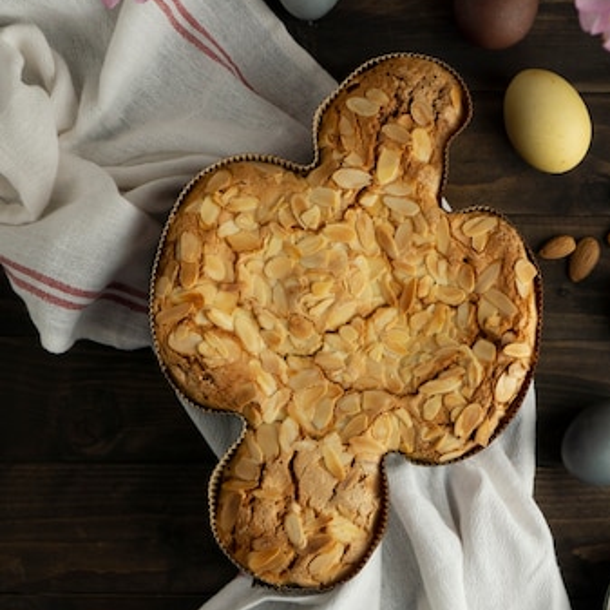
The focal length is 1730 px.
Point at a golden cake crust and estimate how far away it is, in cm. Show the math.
Position in the image: (344, 321)
Edges: (279, 585), (406, 57)
Apparent size = √((406 - 279)² + (585 - 57)²) = 543 px
Physical size ≈ 27.5 cm
Distance from the camera = focal length · physical size / apparent size = 1730 · 27.5 / 543 = 87.6 cm
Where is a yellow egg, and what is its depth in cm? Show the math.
Position in the image: (547, 120)
Edges: (522, 71), (569, 169)
Apparent size = √((569 - 522)² + (169 - 71)²) = 109 px
Physical size ≈ 5.9 cm
Distance from the camera = focal length · physical size / apparent size = 1730 · 5.9 / 109 = 93.6 cm
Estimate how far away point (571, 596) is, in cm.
96.4
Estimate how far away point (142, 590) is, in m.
0.963
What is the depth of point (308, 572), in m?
0.872
